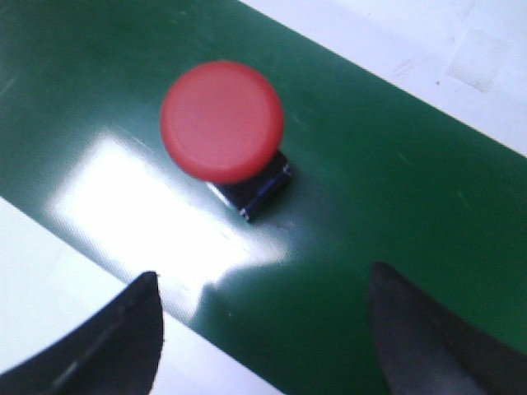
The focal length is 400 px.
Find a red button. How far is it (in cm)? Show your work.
Location: (222, 115)
Edges: (160, 122), (282, 122)
Apparent size = 282 - 160 = 122 px
True size ≈ 3.5 cm
Distance = focal length × true size / apparent size = 400 × 3.5 / 122 = 11.5 cm
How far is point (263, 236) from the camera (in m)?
0.191
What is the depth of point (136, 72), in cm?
20.9
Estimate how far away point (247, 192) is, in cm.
17.0
